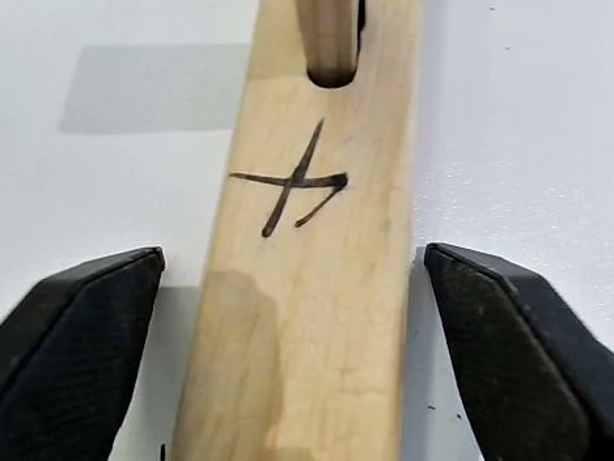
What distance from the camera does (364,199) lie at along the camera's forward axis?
85 millimetres

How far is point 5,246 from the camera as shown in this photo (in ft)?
0.35

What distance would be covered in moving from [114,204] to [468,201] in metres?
0.10

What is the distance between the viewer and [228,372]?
0.08m

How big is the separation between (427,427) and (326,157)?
0.217 feet

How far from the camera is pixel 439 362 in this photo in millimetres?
98

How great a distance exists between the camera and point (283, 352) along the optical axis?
0.08 m

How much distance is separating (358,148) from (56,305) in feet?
0.21

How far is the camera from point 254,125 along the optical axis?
0.299ft

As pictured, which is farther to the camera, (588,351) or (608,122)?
(608,122)

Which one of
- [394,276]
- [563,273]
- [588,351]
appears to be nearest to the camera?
[588,351]

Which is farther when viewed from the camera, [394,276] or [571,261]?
[571,261]

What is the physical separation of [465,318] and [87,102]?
121 millimetres

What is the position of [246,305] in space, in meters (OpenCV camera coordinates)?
(-0.012, 0.015, 0.080)

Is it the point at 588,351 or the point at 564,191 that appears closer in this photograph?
the point at 588,351

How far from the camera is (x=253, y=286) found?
81 millimetres

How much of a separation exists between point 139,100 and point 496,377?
117 millimetres

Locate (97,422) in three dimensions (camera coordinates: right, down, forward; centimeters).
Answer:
(-3.8, 3.5, 6.9)

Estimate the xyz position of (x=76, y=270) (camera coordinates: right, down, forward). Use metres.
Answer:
(-0.044, 0.008, 0.074)

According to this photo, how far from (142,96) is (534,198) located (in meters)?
0.12

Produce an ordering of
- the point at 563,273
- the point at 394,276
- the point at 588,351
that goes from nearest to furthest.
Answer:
the point at 588,351, the point at 394,276, the point at 563,273

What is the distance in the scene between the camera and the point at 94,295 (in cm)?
6.9

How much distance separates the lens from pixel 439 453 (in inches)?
3.56
